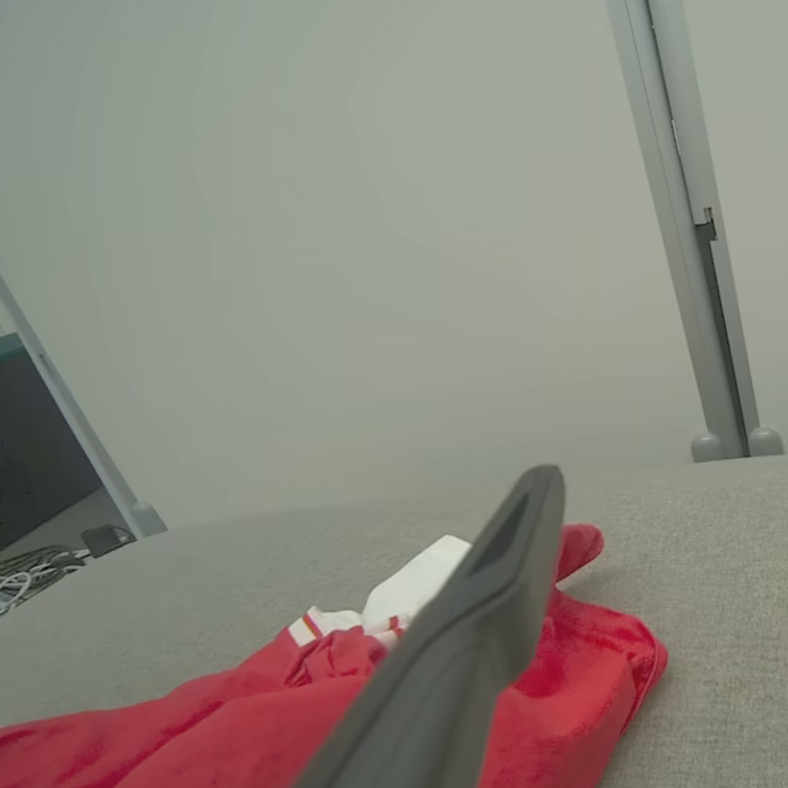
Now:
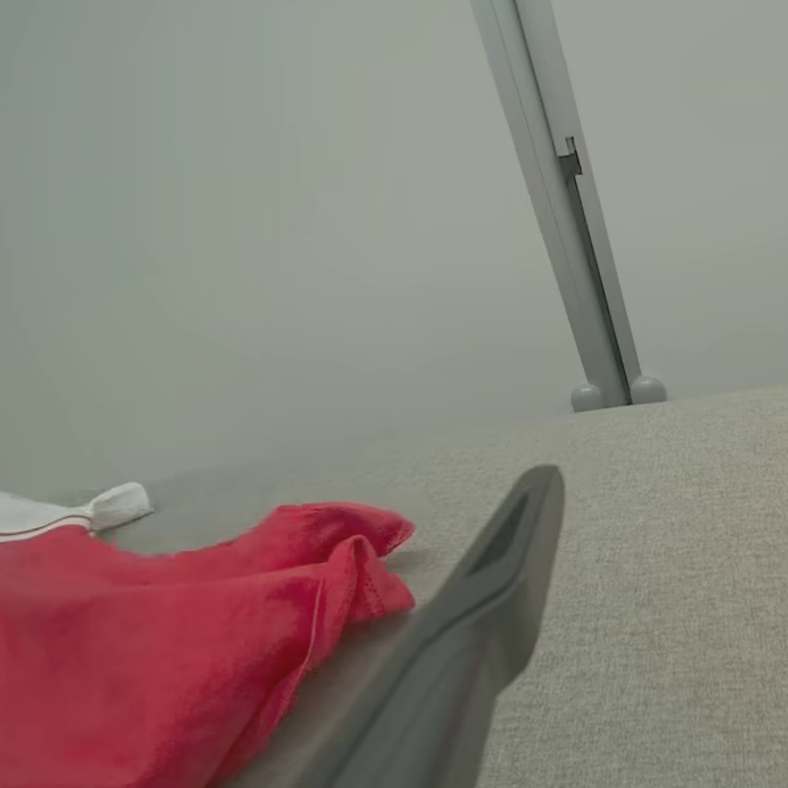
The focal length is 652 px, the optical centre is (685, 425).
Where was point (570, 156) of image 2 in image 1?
[706, 225]
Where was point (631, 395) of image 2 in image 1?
[748, 445]
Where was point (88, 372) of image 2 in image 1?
[265, 407]
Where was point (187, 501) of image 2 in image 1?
[376, 525]
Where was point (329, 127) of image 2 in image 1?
[493, 199]
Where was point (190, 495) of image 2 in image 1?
[377, 521]
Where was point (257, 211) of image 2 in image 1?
[425, 271]
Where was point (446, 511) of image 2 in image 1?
[617, 546]
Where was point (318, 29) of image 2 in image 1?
[491, 116]
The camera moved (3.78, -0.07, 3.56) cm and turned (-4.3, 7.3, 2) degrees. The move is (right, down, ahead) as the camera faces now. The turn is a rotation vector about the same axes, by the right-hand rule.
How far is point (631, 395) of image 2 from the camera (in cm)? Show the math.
Match in image 1: (748, 445)
Lens distortion: small
Without the rotation = (748, 445) rotated by (4.3, -7.3, -2) degrees = (665, 395)
Shift in x = 665 − 631 = 34 px
Pixels from centre = 665 − 685 = -20 px
Depth = (focal length × move right − pixels from centre × move ahead) ÷ shift = (652 × 3.78 − (-20) × 3.56) ÷ 34 = (2464.56 − (-71.2)) ÷ 34 = 2535.76 ÷ 34 = 74.6 cm
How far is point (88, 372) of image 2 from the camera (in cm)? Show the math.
Match in image 1: (265, 407)
Lens distortion: too large to triangulate
Estimated depth ≈ 77.7 cm
